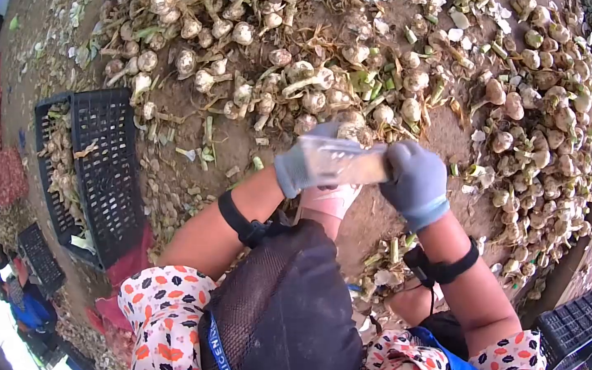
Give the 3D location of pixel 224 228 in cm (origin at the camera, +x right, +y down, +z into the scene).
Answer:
(-9.0, 5.4, 30.2)

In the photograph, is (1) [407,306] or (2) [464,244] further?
(1) [407,306]

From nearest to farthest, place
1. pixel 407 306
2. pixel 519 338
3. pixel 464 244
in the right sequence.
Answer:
pixel 519 338 → pixel 464 244 → pixel 407 306

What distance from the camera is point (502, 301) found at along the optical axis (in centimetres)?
24.0

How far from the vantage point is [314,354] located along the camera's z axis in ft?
0.430

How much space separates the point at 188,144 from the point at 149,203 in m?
0.247

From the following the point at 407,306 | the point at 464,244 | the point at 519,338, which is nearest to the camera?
the point at 519,338

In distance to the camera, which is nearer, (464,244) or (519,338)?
(519,338)

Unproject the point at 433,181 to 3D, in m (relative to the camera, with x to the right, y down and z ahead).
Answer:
(0.170, -0.003, 0.284)

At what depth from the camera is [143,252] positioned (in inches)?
26.84

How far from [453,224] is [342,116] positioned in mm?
277

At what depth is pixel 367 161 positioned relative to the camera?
0.286 meters

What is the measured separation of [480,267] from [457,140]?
1.023 ft

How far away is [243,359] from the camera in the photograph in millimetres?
125

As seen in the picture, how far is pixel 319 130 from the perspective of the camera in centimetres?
31.3

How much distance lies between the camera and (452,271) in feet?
0.930

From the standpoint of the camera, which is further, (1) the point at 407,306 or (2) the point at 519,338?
(1) the point at 407,306

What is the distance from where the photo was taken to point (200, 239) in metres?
0.298

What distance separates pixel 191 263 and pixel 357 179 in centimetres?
22.6

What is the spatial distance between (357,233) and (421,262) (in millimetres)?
245

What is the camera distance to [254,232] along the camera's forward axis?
31.7cm

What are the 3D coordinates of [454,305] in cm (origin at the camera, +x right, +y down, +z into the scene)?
(22.0, 18.0, 28.4)

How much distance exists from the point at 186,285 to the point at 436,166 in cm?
33.0
